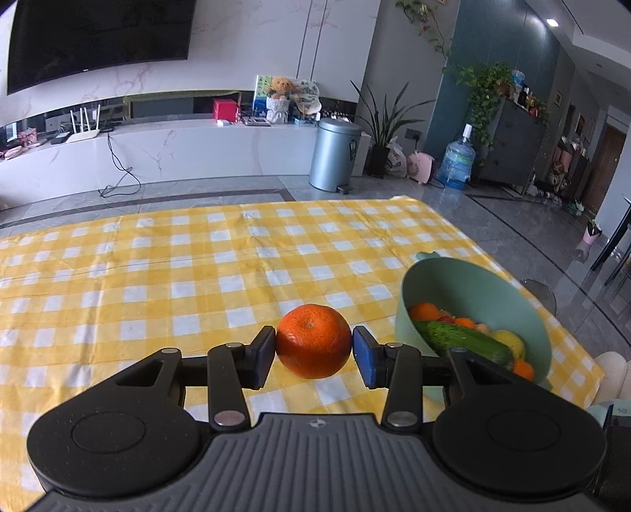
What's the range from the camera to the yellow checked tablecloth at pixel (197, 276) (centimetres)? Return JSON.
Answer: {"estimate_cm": 36.0}
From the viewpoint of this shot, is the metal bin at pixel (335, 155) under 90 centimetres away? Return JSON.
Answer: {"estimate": false}
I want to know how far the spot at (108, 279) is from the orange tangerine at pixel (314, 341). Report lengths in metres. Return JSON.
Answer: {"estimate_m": 0.330}
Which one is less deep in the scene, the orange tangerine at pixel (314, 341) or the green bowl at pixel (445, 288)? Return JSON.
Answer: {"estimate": "orange tangerine"}
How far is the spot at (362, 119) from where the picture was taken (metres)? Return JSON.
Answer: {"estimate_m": 1.996}
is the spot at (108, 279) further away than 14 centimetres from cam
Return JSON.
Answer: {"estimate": true}
